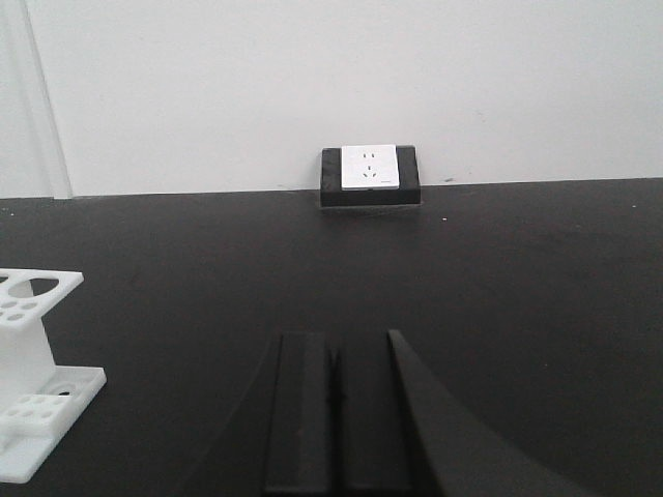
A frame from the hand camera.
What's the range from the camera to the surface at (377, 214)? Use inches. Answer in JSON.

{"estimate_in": 26.9}

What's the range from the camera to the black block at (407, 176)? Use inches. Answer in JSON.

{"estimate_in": 29.4}

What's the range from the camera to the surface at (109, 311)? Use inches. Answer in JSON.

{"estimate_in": 19.4}

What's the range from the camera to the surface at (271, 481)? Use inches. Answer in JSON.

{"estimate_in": 2.7}

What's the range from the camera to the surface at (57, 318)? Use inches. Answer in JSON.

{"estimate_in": 19.0}

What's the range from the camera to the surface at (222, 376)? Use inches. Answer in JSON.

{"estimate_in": 15.4}

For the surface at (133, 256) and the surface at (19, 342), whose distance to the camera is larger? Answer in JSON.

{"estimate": "surface at (133, 256)"}

